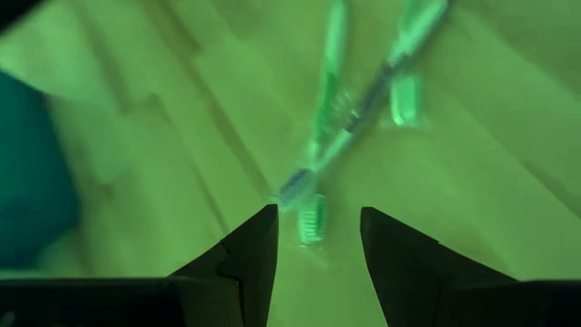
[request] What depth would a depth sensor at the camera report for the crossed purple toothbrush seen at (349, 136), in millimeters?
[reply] 200
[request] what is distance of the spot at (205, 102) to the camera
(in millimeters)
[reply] 244
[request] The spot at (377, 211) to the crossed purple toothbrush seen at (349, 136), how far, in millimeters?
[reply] 106
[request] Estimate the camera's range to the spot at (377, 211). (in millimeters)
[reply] 101
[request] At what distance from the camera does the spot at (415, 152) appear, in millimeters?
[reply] 185
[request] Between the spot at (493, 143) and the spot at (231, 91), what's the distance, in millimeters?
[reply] 187
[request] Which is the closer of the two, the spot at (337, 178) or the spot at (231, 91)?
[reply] spot at (337, 178)
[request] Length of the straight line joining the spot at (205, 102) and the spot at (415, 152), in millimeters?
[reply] 167
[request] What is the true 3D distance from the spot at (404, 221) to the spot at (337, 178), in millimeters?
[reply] 49
